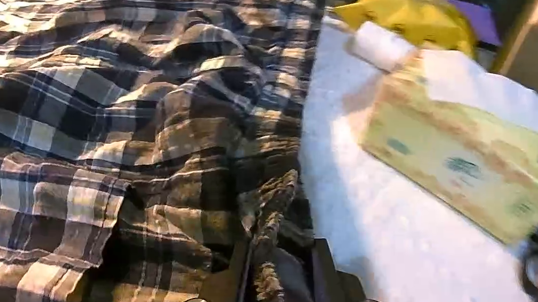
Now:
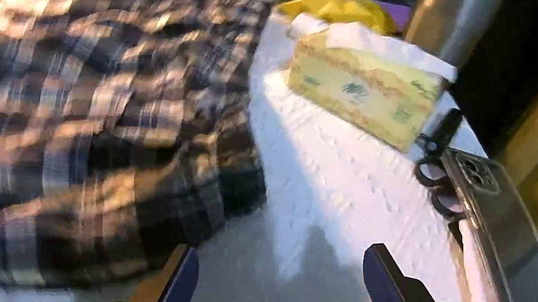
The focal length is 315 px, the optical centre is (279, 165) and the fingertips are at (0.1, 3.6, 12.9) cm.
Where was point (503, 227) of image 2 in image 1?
out of view
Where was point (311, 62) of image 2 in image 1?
[402, 119]
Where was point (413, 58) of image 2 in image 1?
[536, 115]
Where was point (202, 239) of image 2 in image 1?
out of view
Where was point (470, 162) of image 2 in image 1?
out of view
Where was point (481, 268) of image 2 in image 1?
out of view
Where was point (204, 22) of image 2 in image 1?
[234, 36]
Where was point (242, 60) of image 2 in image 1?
[292, 95]
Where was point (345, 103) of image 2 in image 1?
[443, 183]
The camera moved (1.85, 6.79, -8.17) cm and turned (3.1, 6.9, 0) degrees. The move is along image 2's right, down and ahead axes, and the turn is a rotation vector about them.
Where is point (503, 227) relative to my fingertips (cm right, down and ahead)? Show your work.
Match in image 1: out of view, so can't triangulate
Depth by eye ≈ 17.9 cm
Right of the camera ≈ 15.9 cm
Down from the camera ≈ 4.4 cm
From the fingertips = (right, down, depth) - fingertips = (15.9, 4.4, 17.9) - (0.1, 3.6, 12.9) = (15.8, 0.8, 5.0) cm
Is that point where the fingertips would close? no
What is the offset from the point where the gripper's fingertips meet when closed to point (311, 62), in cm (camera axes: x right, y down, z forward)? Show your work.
Match in image 1: (402, 119)
Lens distortion: small
With the camera's turn undone = (402, 119) rotated by (-3.1, -6.9, 0) degrees = (359, 138)
Shift in y = 138 - 62 = 76 px
Pixels from centre = 138 - 165 = -27 px
Depth = (focal length · move down - pixels from centre · move ahead) / shift = (315 · 6.79 - (-27) · (-8.17)) / 76 = (2138.85 - 220.59) / 76 = 1918.26 / 76 = 25.2 cm
Right of the camera ≈ 2.7 cm
Down from the camera ≈ -8.6 cm
From the fingertips = (right, down, depth) - fingertips = (2.7, -8.6, 25.2) - (0.1, 3.6, 12.9) = (2.6, -12.2, 12.3) cm
Is that point where the fingertips would close? no
